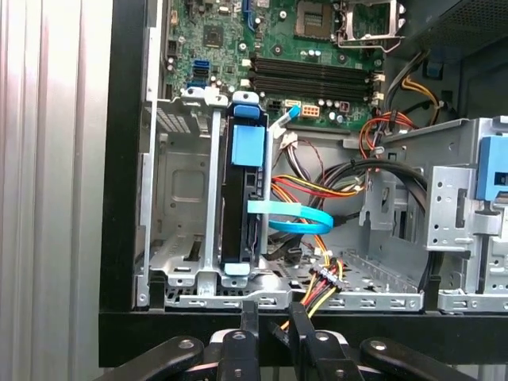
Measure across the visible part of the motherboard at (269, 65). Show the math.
Actual size: about 24.3 cm
Endpoints: (166, 65), (382, 65)
Size in pixels = 382 - 166 = 216 px
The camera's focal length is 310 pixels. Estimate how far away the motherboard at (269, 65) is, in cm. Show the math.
Depth = focal length * actual size / size in pixels = 310 * 24.3 / 216 = 34.9 cm
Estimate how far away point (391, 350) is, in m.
0.101
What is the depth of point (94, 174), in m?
0.349
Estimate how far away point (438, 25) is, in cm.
29.7
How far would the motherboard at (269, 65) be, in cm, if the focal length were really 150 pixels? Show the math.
Depth = focal length * actual size / size in pixels = 150 * 24.3 / 216 = 16.9 cm
